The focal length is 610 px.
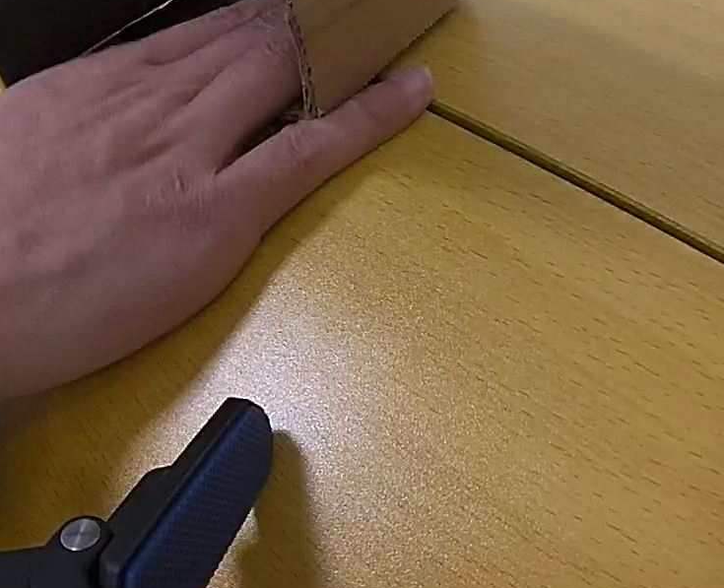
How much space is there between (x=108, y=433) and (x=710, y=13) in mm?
234

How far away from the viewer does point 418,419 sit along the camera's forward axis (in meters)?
0.13

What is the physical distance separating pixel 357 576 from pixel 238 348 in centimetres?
6.0

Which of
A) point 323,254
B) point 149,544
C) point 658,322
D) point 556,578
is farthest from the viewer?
point 323,254

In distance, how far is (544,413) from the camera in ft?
0.40

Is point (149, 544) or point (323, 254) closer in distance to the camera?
point (149, 544)

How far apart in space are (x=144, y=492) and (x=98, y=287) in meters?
0.06

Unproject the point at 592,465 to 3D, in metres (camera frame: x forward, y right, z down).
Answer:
(0.113, 0.045, 0.036)

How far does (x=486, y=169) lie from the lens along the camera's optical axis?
0.16 m

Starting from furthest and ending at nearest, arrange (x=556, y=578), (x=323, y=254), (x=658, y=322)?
(x=323, y=254), (x=658, y=322), (x=556, y=578)

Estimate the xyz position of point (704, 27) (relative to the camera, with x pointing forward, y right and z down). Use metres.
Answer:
(0.171, 0.116, -0.093)

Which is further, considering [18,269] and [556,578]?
[18,269]

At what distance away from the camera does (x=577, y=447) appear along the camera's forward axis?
0.379 feet

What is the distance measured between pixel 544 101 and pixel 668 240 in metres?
0.06

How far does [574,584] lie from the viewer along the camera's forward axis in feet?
0.34

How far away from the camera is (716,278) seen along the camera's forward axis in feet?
0.41

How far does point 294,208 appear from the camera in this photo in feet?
0.54

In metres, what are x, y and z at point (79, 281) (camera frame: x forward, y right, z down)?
(0.133, -0.068, -0.001)

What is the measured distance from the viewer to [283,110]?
0.563ft

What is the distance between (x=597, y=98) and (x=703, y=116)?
0.03m

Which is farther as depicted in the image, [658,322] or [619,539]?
[658,322]

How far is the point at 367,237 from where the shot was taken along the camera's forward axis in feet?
0.50

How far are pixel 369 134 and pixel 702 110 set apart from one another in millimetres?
99
